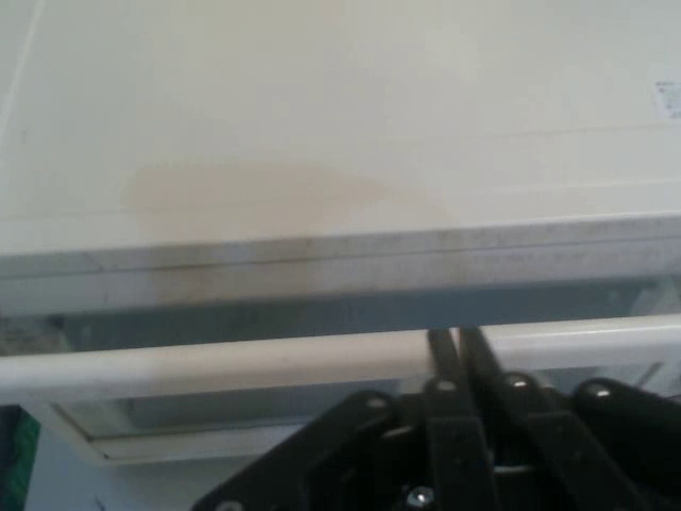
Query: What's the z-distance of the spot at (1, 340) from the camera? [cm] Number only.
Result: 33.2
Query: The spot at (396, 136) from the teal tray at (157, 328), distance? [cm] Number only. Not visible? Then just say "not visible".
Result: not visible
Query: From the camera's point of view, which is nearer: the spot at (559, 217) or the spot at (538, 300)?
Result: spot at (559, 217)
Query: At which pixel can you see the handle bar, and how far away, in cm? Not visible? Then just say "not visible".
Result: (213, 367), 27.7 cm
